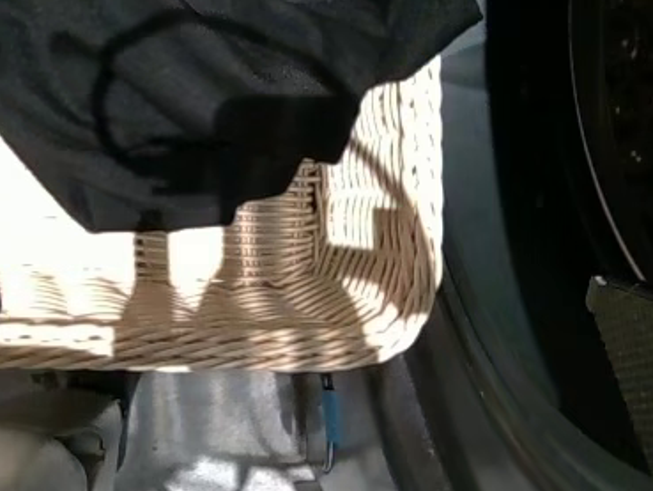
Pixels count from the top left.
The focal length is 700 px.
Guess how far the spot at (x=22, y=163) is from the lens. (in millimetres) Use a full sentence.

From the lens, the spot at (x=22, y=163) is about 281 mm away.

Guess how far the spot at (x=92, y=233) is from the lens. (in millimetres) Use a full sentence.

From the lens, the spot at (x=92, y=233) is about 288 mm away.

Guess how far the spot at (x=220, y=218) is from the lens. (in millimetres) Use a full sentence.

From the lens, the spot at (x=220, y=218) is about 295 mm away.

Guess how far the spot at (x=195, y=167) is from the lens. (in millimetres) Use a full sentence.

From the lens, the spot at (x=195, y=167) is about 278 mm away.

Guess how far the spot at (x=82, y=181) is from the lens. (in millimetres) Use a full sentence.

From the lens, the spot at (x=82, y=181) is about 274 mm away.

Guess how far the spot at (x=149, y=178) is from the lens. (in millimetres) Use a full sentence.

From the lens, the spot at (x=149, y=178) is about 276 mm away.

